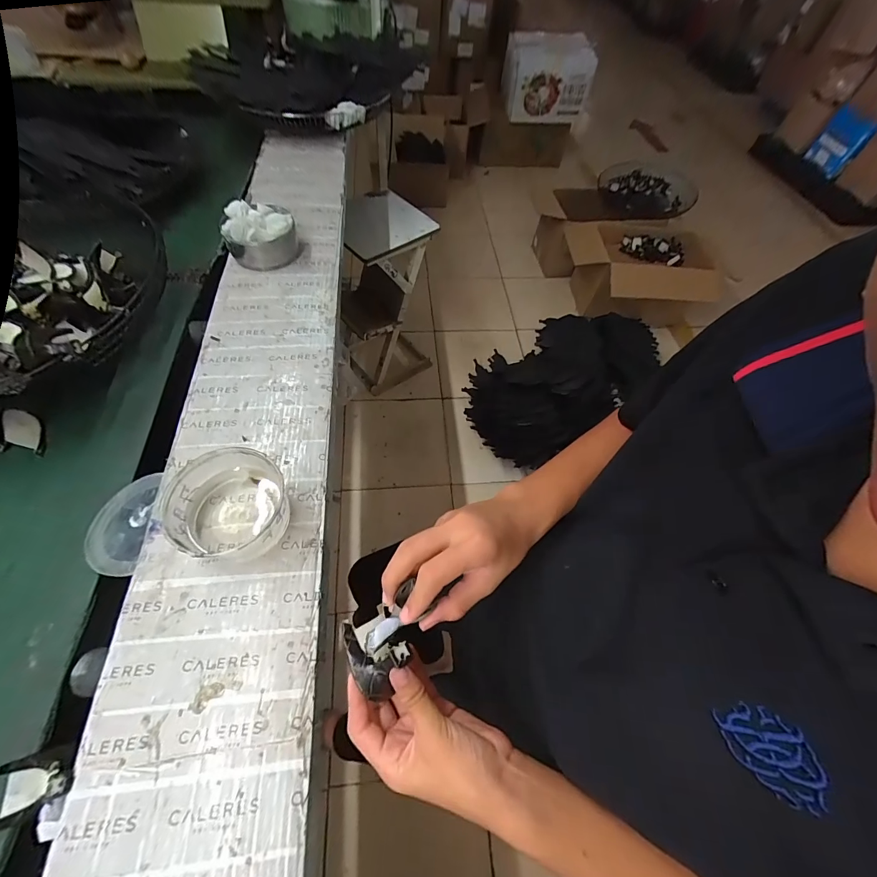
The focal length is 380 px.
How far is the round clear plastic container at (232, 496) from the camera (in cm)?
41.7
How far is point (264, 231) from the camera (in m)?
0.633
